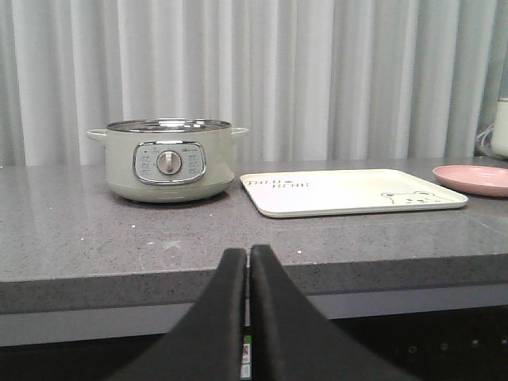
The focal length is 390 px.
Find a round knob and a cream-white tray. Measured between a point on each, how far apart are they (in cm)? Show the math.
Round knob: pixel (168, 160), depth: about 63.8 cm
Cream-white tray: pixel (350, 190), depth: about 77.5 cm
Difference across the image: about 33.7 cm
Depth difference = 77.5 - 63.8 = 13.7 cm
Distance = sqrt(difference across the image^2 + depth difference^2) = sqrt(33.7^2 + 13.7^2) = 36.4 cm
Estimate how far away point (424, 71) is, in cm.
113.2
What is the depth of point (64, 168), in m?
1.005
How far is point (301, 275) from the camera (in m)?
0.478
